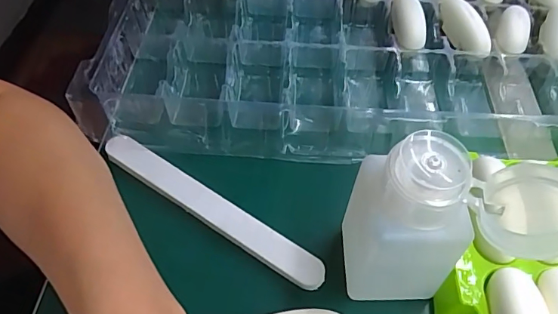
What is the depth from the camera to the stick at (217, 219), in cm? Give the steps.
Opposite edges: (107, 140), (323, 282)
Real size across the view ≈ 16.5 cm
Size in pixels = √((323 - 107)² + (282 - 140)²) = 258 px
Focal length ≈ 450 px
Depth = focal length × real size / size in pixels = 450 × 16.5 / 258 = 28.8 cm
